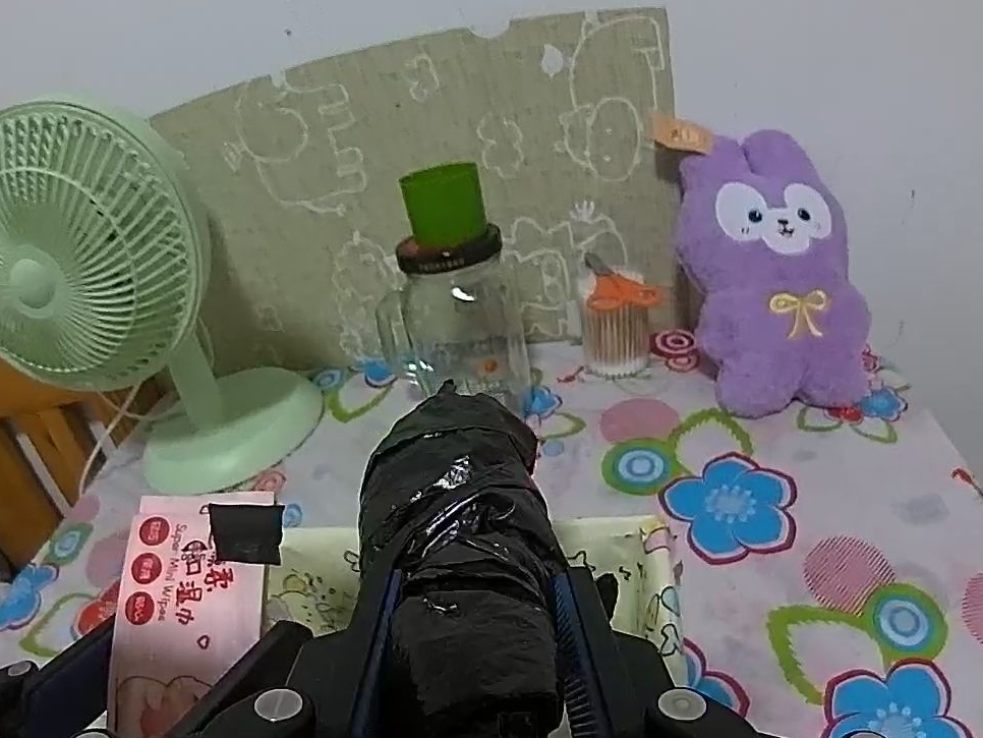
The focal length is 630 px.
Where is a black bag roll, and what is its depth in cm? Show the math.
Pixel: (457, 607)
Opposite edges: (381, 621), (551, 606)
Span in pixels = sqrt((551 - 381)^2 + (621 - 606)^2) = 171 px
Physical span: about 2.9 cm
Distance from the camera = focal length * physical span / span in pixels = 630 * 2.9 / 171 = 10.7 cm
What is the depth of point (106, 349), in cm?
35.6
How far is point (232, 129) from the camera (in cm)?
47.7
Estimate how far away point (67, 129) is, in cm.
27.4
